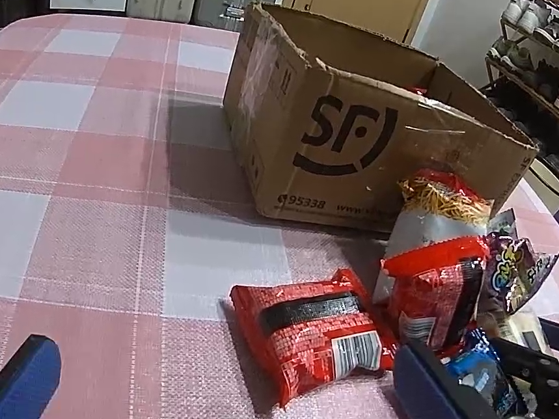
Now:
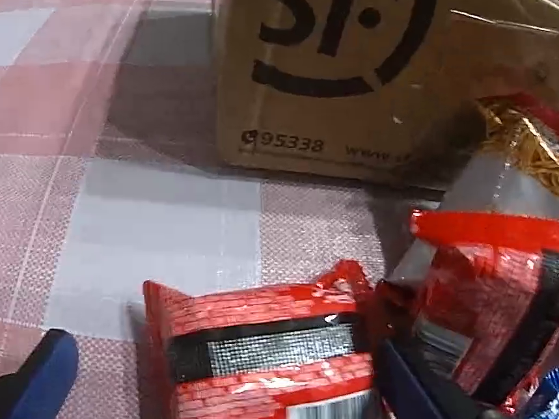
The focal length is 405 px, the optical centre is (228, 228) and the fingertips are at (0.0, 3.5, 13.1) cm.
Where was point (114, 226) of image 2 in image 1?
[196, 253]
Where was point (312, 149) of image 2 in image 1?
[317, 206]
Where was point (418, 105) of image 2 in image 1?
[380, 179]
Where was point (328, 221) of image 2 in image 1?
[326, 251]
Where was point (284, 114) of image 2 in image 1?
[306, 184]
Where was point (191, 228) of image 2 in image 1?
[245, 255]
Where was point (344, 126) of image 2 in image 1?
[338, 192]
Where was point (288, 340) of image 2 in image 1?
[326, 304]
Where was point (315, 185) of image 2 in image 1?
[315, 230]
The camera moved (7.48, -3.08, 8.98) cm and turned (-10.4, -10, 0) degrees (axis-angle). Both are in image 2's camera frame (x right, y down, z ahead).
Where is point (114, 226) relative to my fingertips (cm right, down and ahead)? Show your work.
Match in image 1: (196, 253)
Lens distortion: small
Without the rotation = (196, 253) rotated by (10.4, 10, 0) degrees = (267, 179)
Parallax in x = 267 - 114 = 153 px
Pixels from centre = 267 - 228 = 39 px
Depth = (focal length * move right - pixels from centre * move ahead) / parallax = (405 * 7.48 - 39 * 8.98) / 153 = (3029.4 - 350.22) / 153 = 2679.18 / 153 = 17.5 cm
Right of the camera ~ -5.1 cm
Down from the camera ~ -0.1 cm
Offset = (right, down, depth) - fingertips = (-5.1, -0.1, 17.5) - (0.0, 3.5, 13.1) = (-5.1, -3.6, 4.4) cm
Would closing now pinch that exact spot? no
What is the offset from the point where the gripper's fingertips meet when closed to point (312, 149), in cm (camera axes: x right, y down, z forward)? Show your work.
Match in image 1: (317, 206)
Lens distortion: small
Without the rotation = (317, 206) rotated by (10.4, 10, 0) degrees = (399, 127)
Parallax in x = 399 - 312 = 87 px
Pixels from centre = 399 - 228 = 171 px
Depth = (focal length * move right - pixels from centre * move ahead) / parallax = (405 * 7.48 - 171 * 8.98) / 87 = (3029.4 - 1535.58) / 87 = 1493.82 / 87 = 17.2 cm
Right of the camera = (x - centre x) * depth / focal length = (312 - 228) * 17.2 / 405 = 3.6 cm
Down from the camera = (y - centre y) * depth / focal length = (149 - 228) * 17.2 / 405 = -3.4 cm
Offset = (right, down, depth) - fingertips = (3.6, -3.4, 17.2) - (0.0, 3.5, 13.1) = (3.6, -6.9, 4.1) cm
Would closing now pinch that exact spot? no
